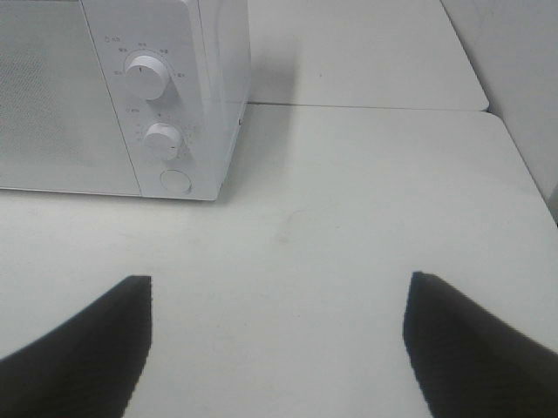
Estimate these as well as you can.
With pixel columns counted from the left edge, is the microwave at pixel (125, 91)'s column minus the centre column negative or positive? negative
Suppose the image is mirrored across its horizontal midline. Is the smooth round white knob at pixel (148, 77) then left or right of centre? left
